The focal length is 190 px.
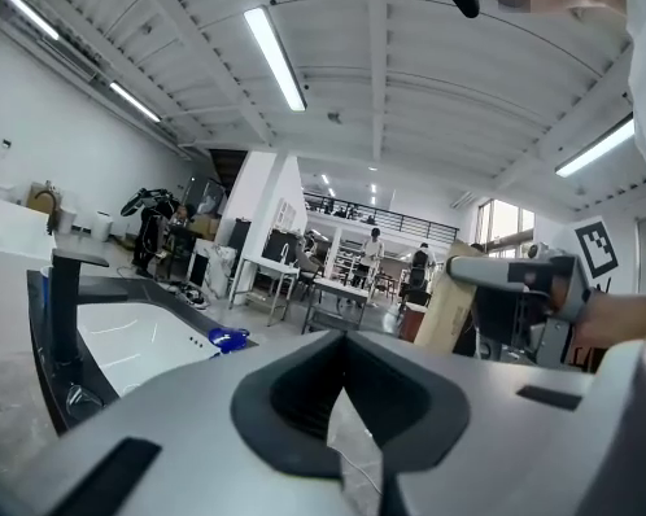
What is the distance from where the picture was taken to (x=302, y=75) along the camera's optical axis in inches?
65.06

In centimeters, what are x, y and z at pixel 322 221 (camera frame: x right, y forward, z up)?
(-2.6, 531.6, 101.8)

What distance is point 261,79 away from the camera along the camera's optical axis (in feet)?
5.980

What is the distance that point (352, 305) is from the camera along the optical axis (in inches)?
103.51

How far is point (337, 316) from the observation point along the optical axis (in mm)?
2562

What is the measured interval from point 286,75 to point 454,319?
7.251 ft

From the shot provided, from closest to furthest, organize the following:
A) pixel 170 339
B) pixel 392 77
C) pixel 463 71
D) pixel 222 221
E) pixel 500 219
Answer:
pixel 170 339, pixel 463 71, pixel 392 77, pixel 222 221, pixel 500 219

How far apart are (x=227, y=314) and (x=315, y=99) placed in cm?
295.2

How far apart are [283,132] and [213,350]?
3487 millimetres

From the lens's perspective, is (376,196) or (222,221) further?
(376,196)

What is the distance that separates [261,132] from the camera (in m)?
2.823

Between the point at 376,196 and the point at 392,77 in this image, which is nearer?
the point at 392,77

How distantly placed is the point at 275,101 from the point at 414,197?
15.176 ft

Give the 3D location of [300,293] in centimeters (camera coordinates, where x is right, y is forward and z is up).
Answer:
(-39.2, 336.5, -61.5)

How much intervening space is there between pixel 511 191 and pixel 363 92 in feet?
8.844

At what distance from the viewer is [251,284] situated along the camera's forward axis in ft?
9.743

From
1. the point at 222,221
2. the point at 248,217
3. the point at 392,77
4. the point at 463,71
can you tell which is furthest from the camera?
the point at 248,217

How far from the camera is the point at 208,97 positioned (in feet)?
7.578

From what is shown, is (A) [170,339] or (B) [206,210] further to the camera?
(B) [206,210]

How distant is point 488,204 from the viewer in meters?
5.445

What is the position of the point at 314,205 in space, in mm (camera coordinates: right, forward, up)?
(-253, 5411, 1487)

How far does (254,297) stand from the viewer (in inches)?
110.43

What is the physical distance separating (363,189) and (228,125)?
345.4 centimetres
